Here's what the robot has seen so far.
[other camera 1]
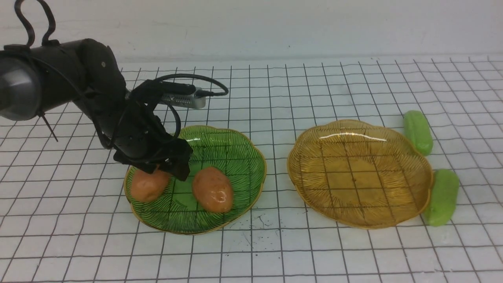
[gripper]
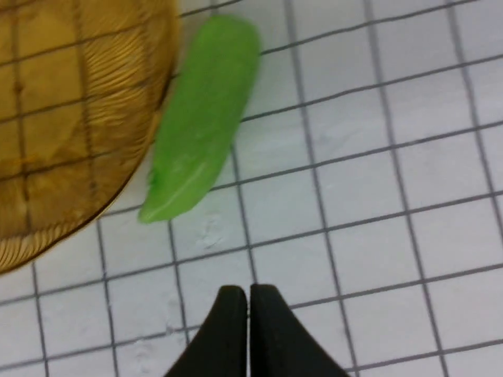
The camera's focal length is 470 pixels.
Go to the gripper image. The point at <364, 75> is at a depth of 0.30 meters.
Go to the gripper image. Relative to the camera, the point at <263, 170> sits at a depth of 0.30 meters.
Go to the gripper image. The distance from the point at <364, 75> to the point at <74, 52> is 0.20 meters.
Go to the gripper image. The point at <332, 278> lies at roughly 0.28 meters from the camera.
